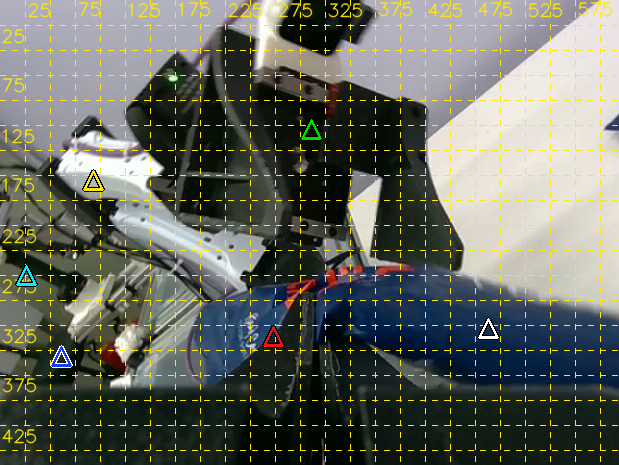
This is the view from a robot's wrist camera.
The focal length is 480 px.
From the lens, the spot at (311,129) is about 11 inches away.
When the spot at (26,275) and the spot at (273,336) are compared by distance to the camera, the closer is the spot at (273,336).
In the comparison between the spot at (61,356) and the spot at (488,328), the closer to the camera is the spot at (488,328).
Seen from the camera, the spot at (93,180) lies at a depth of 20 inches.
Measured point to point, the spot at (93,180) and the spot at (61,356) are 73 inches apart.
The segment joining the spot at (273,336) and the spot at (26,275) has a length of 114 inches.
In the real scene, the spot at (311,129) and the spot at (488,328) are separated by 8 inches, point to point.
